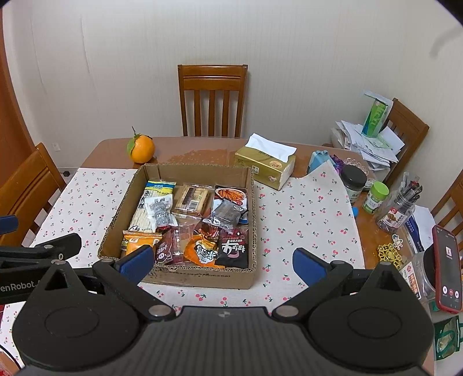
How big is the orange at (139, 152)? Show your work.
Physical size ≈ 8.6 cm
Opposite edges: (136, 164), (145, 134)
Apparent size = √((145 − 136)² + (164 − 134)²) = 31 px
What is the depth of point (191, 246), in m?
0.354
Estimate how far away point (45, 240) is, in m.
0.388
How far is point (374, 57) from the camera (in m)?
0.847
